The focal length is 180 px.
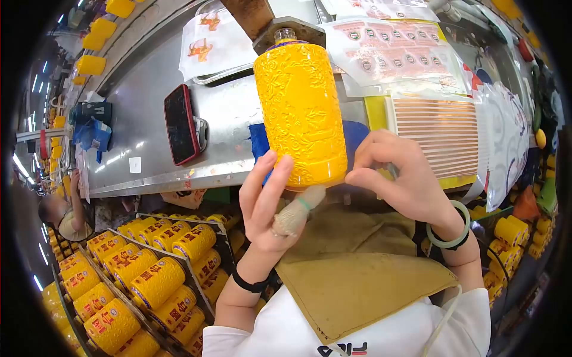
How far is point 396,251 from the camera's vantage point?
321 mm

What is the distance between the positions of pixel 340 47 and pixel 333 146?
0.653 ft

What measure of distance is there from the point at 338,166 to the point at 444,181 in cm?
24.2

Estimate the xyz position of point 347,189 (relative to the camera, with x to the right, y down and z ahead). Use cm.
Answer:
(8.9, 2.8, 28.6)

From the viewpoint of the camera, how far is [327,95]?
0.550 ft

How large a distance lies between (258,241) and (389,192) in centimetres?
14.7

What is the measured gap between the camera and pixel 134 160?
38.1cm

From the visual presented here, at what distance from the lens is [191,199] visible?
2.115 ft

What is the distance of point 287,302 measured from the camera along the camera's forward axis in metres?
0.195

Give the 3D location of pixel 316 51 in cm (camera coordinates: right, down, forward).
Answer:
(2.4, -12.1, 15.3)

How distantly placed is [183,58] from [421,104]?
1.616ft

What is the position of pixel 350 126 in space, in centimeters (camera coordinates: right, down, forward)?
(8.5, -6.7, 25.2)

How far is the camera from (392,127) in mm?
247

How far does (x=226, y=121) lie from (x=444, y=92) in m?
0.419

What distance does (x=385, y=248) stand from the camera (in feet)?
1.063

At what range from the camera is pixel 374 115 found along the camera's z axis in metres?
0.267

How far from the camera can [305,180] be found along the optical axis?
186 millimetres
